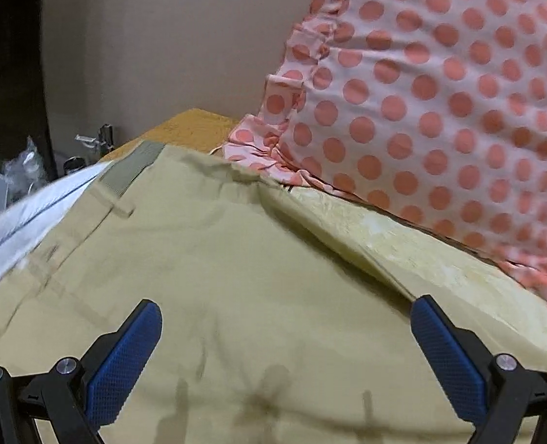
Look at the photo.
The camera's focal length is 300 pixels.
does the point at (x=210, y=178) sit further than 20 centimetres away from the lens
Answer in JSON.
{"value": true}

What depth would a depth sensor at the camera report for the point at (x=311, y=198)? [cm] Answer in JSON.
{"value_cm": 33.3}

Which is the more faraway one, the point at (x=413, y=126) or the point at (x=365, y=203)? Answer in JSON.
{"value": "point at (x=365, y=203)"}

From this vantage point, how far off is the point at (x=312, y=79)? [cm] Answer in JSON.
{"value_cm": 33.4}

